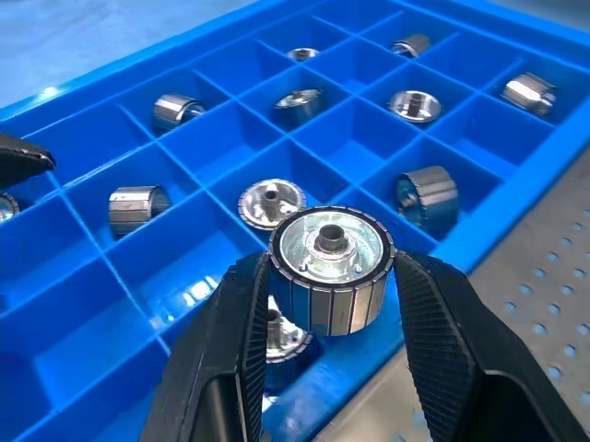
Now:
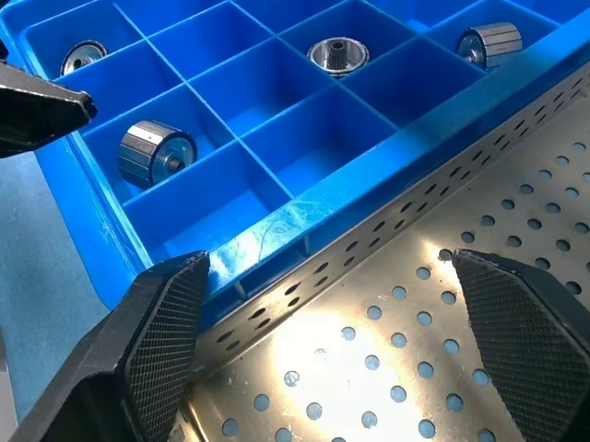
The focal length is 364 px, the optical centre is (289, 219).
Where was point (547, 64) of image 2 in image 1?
[481, 247]
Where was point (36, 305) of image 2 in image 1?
out of view
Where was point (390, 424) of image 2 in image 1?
out of view
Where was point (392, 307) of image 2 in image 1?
out of view
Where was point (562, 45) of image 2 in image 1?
[495, 221]
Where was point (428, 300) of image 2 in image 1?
out of view
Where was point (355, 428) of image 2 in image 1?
out of view
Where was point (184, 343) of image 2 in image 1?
on the gripper
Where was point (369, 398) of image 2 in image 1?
out of view
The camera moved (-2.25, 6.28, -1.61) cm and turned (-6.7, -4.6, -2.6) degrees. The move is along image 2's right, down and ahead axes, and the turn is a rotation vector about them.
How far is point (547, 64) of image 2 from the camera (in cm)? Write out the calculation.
Same point in image 1: (481, 247)
Lens distortion: small
Corrected for the turn = (481, 247) rotated by (6.7, 4.6, 2.6) degrees = (519, 214)
Disparity in y = 214 − 64 = 150 px
Pixels from centre = 214 − 219 = -5 px
Depth = (focal length × move down − pixels from centre × move ahead) / disparity = (364 × 6.28 − (-5) × (-1.61)) / 150 = (2285.92 − 8.05) / 150 = 2277.87 / 150 = 15.2 cm
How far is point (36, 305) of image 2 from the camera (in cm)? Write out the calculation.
Same point in image 1: out of view, so can't triangulate
Depth by eye ≈ 18.0 cm
